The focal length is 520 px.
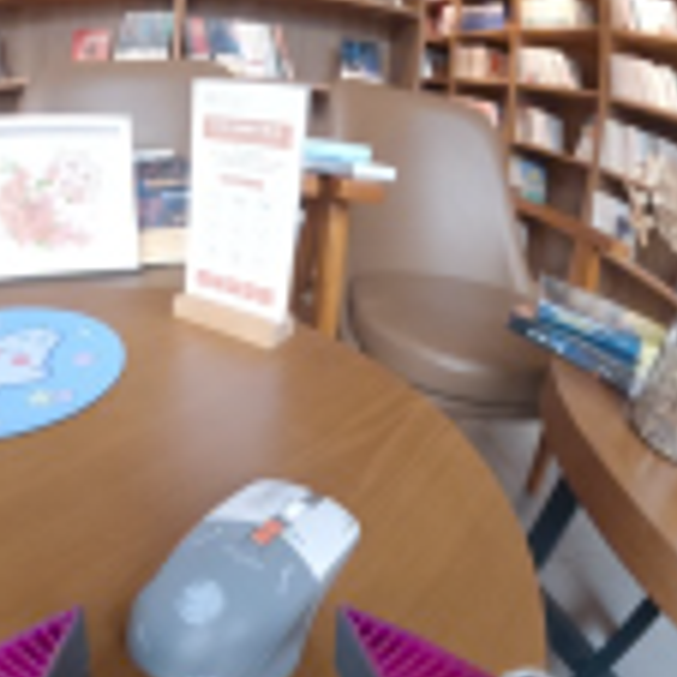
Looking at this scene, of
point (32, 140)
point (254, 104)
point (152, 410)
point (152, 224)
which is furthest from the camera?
point (152, 224)

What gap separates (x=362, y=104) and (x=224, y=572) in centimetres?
106.8

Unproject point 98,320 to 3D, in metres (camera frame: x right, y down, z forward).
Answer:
(-0.210, -0.020, 0.431)

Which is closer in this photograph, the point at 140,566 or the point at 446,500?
the point at 140,566

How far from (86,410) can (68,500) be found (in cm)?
8.7

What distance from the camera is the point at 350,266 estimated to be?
107.5 centimetres

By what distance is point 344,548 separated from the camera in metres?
0.225

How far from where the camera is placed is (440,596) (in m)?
0.236

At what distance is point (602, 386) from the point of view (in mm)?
523

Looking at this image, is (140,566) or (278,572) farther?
(140,566)

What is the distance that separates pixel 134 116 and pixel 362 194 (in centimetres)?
52.8

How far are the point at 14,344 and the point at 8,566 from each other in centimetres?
23.2

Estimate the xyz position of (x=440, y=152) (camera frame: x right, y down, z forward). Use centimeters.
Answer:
(24.5, -42.0, 112.4)

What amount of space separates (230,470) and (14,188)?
706mm

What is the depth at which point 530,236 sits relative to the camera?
9.868 ft

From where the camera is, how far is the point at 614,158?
206.4 centimetres

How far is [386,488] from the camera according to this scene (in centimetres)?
30.4

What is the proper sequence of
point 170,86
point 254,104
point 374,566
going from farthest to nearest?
point 170,86 > point 254,104 > point 374,566

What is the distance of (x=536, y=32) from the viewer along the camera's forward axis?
2.390m

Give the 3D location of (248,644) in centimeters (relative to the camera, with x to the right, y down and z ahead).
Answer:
(-2.8, 10.9, 16.3)

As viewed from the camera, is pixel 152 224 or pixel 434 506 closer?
pixel 434 506

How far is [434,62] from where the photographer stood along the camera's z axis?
12.889 feet

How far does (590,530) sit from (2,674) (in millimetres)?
1313
